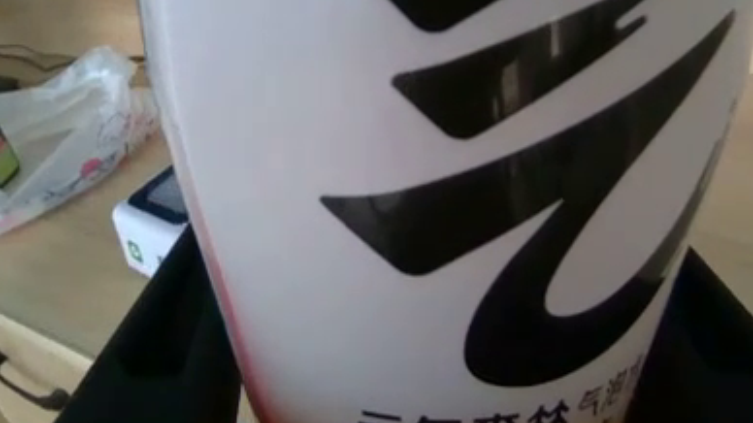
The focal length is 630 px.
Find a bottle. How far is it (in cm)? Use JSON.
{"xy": [457, 150], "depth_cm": 5.7}
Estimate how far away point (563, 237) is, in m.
0.063
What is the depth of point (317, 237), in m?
0.063
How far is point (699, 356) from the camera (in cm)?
8.3
